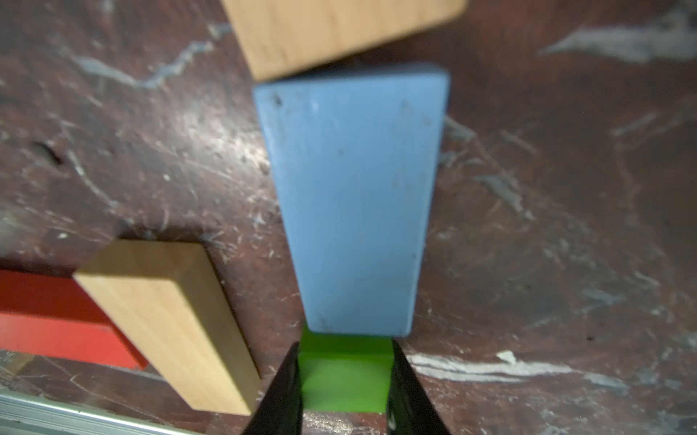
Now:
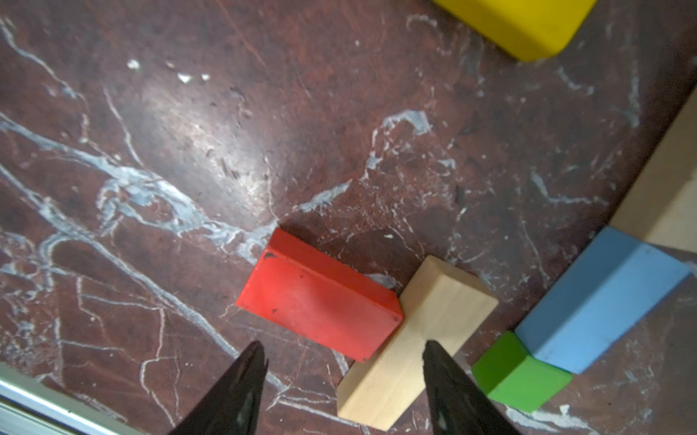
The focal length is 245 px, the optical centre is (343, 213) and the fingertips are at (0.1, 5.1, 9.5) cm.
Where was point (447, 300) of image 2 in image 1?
[117, 298]
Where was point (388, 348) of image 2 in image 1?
[143, 353]
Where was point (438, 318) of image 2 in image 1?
[135, 320]
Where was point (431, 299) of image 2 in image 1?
[102, 301]
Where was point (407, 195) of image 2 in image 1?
[13, 185]
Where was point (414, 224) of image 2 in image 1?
[63, 213]
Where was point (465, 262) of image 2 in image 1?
[163, 230]
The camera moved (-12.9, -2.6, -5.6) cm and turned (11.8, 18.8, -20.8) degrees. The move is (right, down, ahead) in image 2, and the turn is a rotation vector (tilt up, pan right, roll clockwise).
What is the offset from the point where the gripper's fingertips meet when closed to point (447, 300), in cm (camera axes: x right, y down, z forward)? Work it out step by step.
In image 1: (117, 298)
Lens distortion: small
Without the rotation = (117, 298) rotated by (-11.8, -18.8, 20.8) degrees = (-191, 257)
Disparity in x = -191 - 447 = -638 px
Pixels from centre = -191 - 343 = -534 px
Depth = (focal length * move right - pixels from centre * move ahead) / disparity = (245 * (-12.9) - (-534) * (-5.6)) / (-638) = (-3160.5 - 2990.4) / (-638) = -6150.9 / (-638) = 9.6 cm
Right of the camera: about 4.1 cm
Down from the camera: about 3.2 cm
From the fingertips = (right, down, depth) - fingertips = (4.1, 3.2, 9.6) - (0.1, 5.1, 9.5) = (4.0, -1.9, 0.1) cm
Between the fingers? maybe
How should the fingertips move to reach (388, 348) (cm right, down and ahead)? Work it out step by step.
In image 1: (143, 353)
Lens distortion: small
Without the rotation = (143, 353) rotated by (-11.8, -18.8, 20.8) degrees = (-208, 368)
Disparity in x = -208 - 388 = -596 px
Pixels from centre = -208 - 343 = -551 px
Depth = (focal length * move right - pixels from centre * move ahead) / disparity = (245 * (-12.9) - (-551) * (-5.6)) / (-596) = (-3160.5 - 3085.6) / (-596) = -6246.1 / (-596) = 10.5 cm
Right of the camera: about 2.0 cm
Down from the camera: about 5.4 cm
From the fingertips = (right, down, depth) - fingertips = (2.0, 5.4, 10.5) - (0.1, 5.1, 9.5) = (1.9, 0.3, 1.0) cm
Between the fingers? maybe
